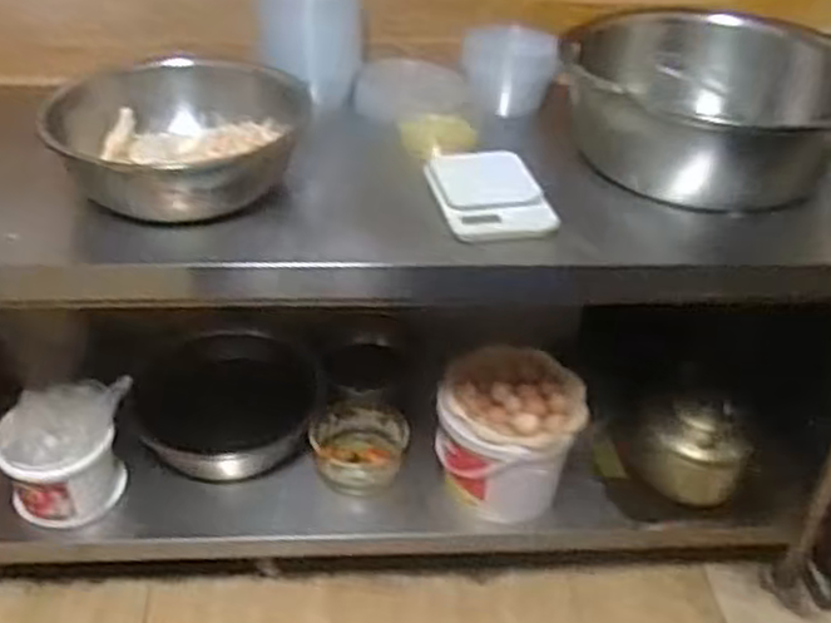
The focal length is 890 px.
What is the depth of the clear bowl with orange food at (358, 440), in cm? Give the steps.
Edges: (308, 440), (409, 440)
Actual size ≈ 20.0 cm
Apparent size = 409 - 308 = 101 px
Distance = focal length · actual size / apparent size = 890 · 20.0 / 101 = 176.2 cm
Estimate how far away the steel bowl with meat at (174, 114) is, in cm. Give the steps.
Edges: (37, 122), (308, 122)
Actual size ≈ 39.3 cm
Apparent size = 308 - 37 = 271 px
Distance = focal length · actual size / apparent size = 890 · 39.3 / 271 = 129.1 cm
